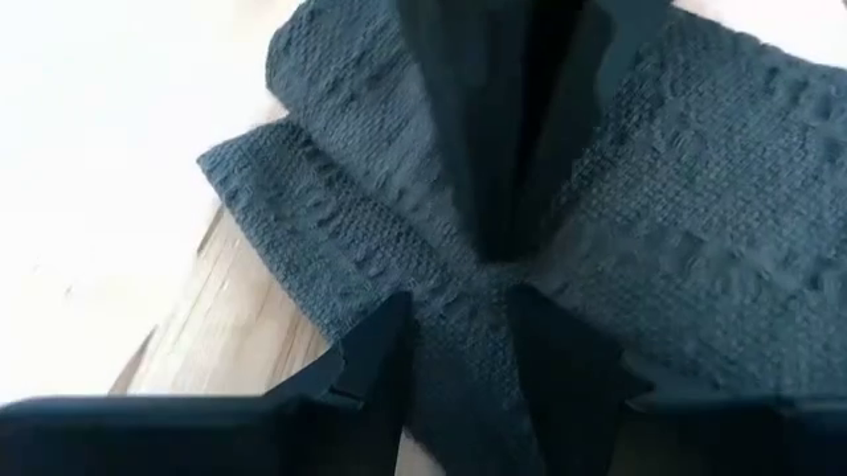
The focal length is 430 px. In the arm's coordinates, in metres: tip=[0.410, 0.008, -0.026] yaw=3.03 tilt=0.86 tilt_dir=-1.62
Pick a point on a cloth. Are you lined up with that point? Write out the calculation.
Cloth: at (692, 258)
Spot straight below the gripper: (466, 316)
Gap right in the picture ≈ 0.048 m
Gap up in the picture ≈ 0.003 m
Picture right, in the arm's axes = (cos(yaw), sin(yaw)) = (cos(3.03), sin(3.03)) = (-0.994, 0.111)
Picture up, in the arm's axes = (-sin(yaw), cos(yaw)) = (-0.111, -0.994)
Move = gap right × picture right + gap up × picture up = 0.048 × (-0.994, 0.111) + 0.003 × (-0.111, -0.994) = (-0.048, 0.002) m
Goal = tip + move = (0.410, 0.008) + (-0.048, 0.002) = (0.362, 0.010) m
Length of the move = √((-0.048)² + 0.002²) = 0.048 m
Lined up (within 0.02 m)? 0.048 ≥ 0.02, so no
